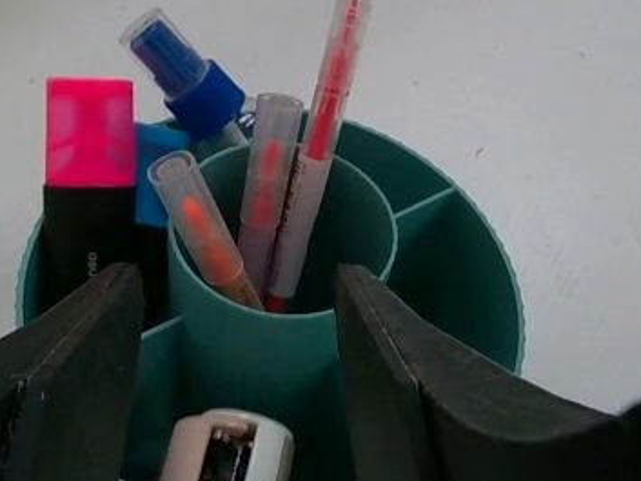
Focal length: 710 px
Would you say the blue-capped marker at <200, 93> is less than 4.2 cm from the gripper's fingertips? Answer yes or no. no
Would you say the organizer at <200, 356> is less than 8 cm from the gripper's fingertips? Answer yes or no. yes
